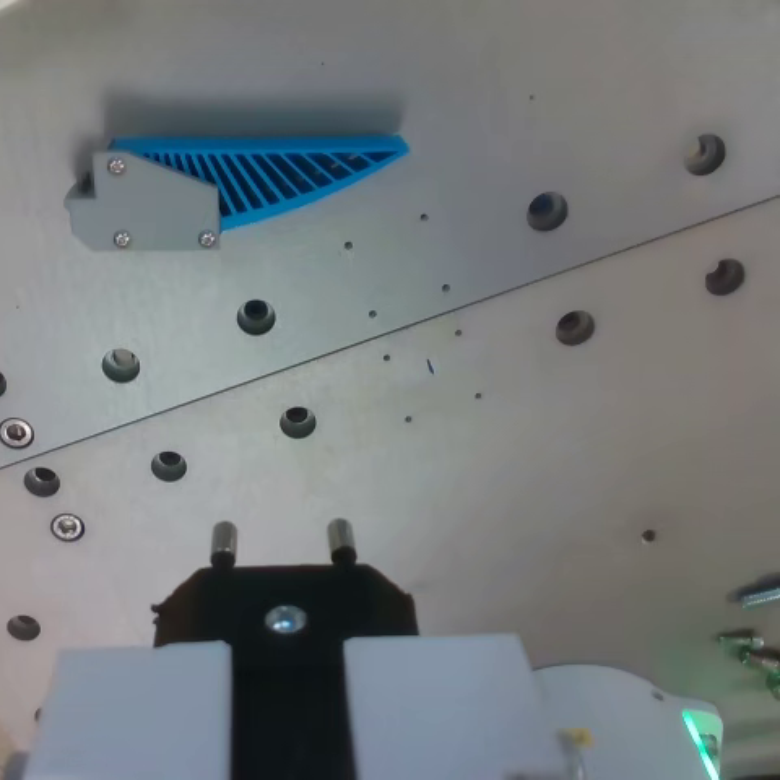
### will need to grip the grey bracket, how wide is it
About 3.8 cm.

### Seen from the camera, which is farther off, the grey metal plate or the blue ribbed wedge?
The grey metal plate.

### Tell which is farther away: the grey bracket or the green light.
The green light.

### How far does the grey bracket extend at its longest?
About 6.2 cm.

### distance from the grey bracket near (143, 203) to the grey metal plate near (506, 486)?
About 24.4 cm.

